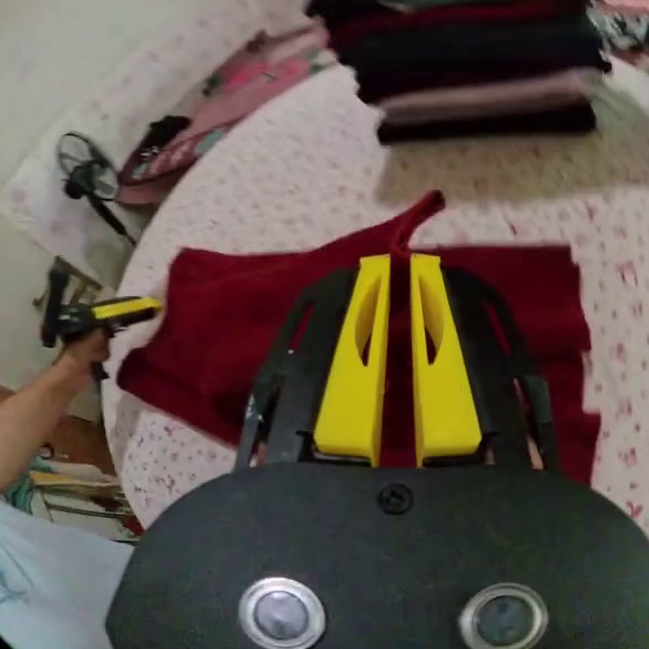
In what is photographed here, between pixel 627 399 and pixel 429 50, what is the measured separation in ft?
1.51

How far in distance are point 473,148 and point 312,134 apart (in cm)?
40.1

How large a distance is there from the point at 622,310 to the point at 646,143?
0.29 meters

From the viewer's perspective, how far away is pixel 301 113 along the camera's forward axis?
28.66 inches

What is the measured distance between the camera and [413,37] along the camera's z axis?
268 millimetres

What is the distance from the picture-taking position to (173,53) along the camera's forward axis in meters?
1.63

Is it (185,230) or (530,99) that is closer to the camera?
(530,99)

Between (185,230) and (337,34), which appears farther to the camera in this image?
(185,230)

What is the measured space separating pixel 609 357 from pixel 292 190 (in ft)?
1.86

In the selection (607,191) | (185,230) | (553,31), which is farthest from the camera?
(185,230)

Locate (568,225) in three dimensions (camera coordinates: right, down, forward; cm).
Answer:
(28.1, -10.5, 27.2)

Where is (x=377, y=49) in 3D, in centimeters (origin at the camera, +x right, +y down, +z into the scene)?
(5.4, -36.1, 30.3)

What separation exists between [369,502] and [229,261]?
20.75 inches

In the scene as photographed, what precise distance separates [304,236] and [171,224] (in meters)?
0.52

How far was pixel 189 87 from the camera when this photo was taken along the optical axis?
1840 mm

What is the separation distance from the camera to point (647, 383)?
182 millimetres

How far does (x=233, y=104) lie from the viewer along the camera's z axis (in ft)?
4.61

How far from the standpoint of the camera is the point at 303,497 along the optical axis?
5.4 cm

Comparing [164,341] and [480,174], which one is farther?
[164,341]

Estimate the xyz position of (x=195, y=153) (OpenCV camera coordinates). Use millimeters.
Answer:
(-619, -728, 1229)

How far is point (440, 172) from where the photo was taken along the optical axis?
0.40 m

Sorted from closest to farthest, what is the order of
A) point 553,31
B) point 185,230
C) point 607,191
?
point 553,31 < point 607,191 < point 185,230

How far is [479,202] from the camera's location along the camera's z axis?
1.140 feet
